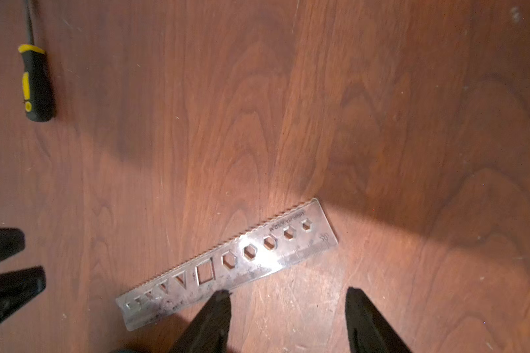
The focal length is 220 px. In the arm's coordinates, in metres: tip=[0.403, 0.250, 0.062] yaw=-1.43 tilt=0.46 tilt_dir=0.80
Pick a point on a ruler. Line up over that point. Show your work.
Ruler: pixel (297, 235)
Where the gripper would land: (315, 254)
Error right in the image ~ -0.013 m
Error up in the image ~ 0.011 m
Image right, in the arm's axes = (cos(yaw), sin(yaw)) = (cos(-1.43), sin(-1.43)) = (0.140, -0.990)
Image up, in the arm's axes = (-sin(yaw), cos(yaw)) = (0.990, 0.140)
Move = error right * image right + error up * image up = -0.013 * (0.140, -0.990) + 0.011 * (0.990, 0.140) = (0.009, 0.014) m
New position = tip + move = (0.403, 0.250) + (0.009, 0.014) = (0.412, 0.264) m
Length of the move = sqrt(0.009**2 + 0.014**2) = 0.017 m
Already lined up (within 0.02 m)? 0.017 < 0.02, so yes
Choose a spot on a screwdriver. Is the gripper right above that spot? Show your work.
Screwdriver: pixel (36, 85)
Where the gripper would land: (315, 254)
Error right in the image ~ -0.245 m
Error up in the image ~ 0.113 m
Image right, in the arm's axes = (cos(yaw), sin(yaw)) = (cos(-1.43), sin(-1.43)) = (0.140, -0.990)
Image up, in the arm's axes = (-sin(yaw), cos(yaw)) = (0.990, 0.140)
Move = error right * image right + error up * image up = -0.245 * (0.140, -0.990) + 0.113 * (0.990, 0.140) = (0.078, 0.258) m
New position = tip + move = (0.403, 0.250) + (0.078, 0.258) = (0.481, 0.508) m
Length of the move = sqrt(0.078**2 + 0.258**2) = 0.270 m
Lined up (within 0.02 m)? 0.270 >= 0.02, so no
